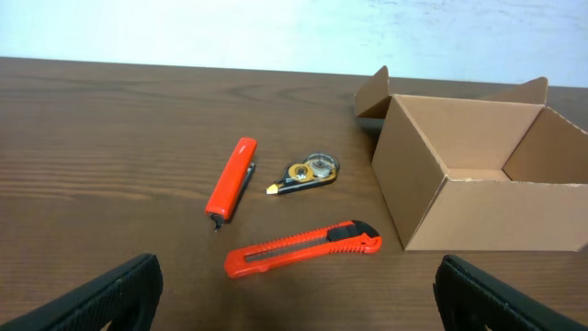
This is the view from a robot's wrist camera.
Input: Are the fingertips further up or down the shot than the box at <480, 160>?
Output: Down.
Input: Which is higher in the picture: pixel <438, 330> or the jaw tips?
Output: The jaw tips.
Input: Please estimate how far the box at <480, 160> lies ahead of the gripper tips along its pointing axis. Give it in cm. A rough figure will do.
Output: 29 cm.
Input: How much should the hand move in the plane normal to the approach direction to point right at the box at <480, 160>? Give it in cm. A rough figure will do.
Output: 24 cm right, then 9 cm down.
